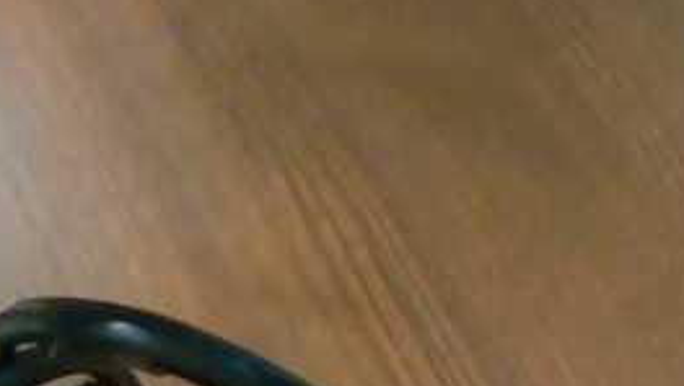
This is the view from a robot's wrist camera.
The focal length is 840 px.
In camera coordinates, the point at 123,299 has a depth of 0.432 m.
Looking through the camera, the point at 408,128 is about 0.444 m away.
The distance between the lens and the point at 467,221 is 0.423 m.
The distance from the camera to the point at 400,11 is 0.468 m.
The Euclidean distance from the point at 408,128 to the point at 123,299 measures 0.162 m.
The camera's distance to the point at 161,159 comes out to 0.455 m.
